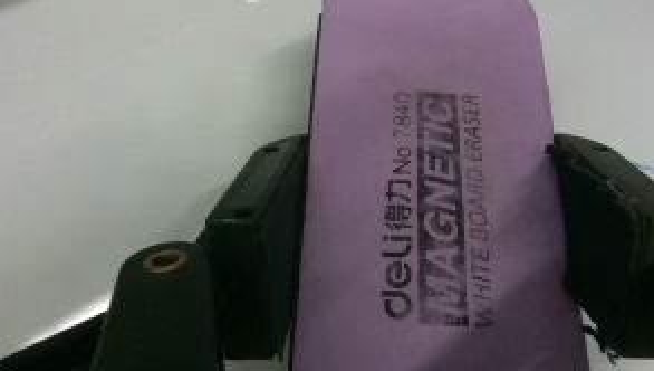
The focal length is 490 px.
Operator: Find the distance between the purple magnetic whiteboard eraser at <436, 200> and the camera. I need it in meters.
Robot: 0.083 m or so.
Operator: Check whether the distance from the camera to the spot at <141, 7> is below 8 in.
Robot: Yep
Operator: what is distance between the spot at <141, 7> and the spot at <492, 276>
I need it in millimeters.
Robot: roughly 127 mm
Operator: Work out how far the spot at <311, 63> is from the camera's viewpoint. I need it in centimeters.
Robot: It's about 13.9 cm away.
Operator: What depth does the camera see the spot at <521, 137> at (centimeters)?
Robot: I'd say 8.8 cm.
